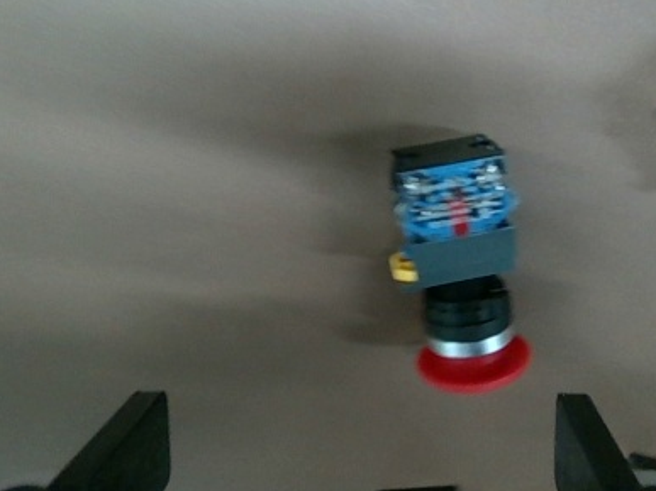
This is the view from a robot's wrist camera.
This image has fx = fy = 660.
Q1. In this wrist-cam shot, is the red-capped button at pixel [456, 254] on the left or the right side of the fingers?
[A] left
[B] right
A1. B

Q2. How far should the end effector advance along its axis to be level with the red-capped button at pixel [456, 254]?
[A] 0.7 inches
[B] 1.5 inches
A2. B

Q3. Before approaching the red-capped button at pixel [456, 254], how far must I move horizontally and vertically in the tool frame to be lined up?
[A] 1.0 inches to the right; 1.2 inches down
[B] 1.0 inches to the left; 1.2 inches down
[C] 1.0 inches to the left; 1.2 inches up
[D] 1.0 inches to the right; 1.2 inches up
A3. D

